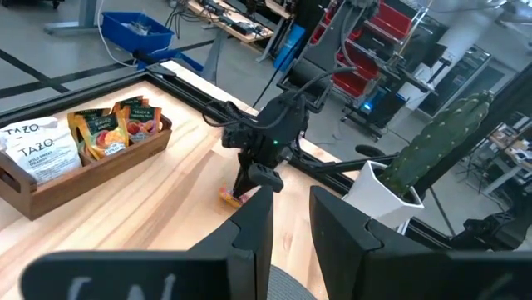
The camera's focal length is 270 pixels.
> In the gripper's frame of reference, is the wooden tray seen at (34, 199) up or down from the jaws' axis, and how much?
Down: 103mm.
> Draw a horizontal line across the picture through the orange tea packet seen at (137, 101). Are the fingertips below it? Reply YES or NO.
YES.
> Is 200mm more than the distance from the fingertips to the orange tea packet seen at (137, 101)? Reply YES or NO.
NO.
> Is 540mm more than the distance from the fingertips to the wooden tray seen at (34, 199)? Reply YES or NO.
YES.
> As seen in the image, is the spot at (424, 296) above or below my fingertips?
Below.
